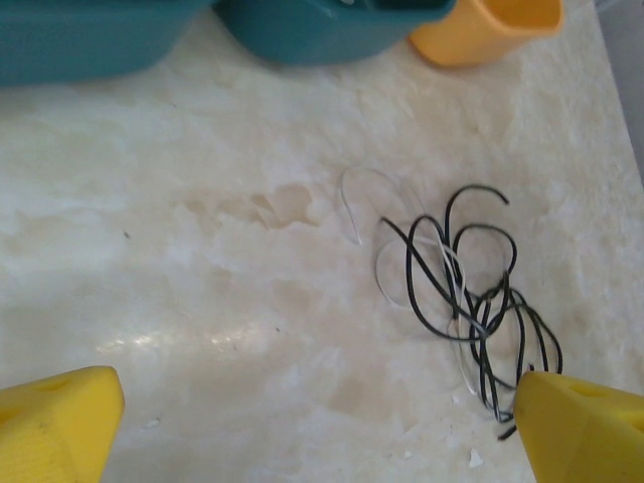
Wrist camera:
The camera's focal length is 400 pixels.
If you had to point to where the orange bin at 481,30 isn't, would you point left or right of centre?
left
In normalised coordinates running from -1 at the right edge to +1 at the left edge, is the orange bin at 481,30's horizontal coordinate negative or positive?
negative
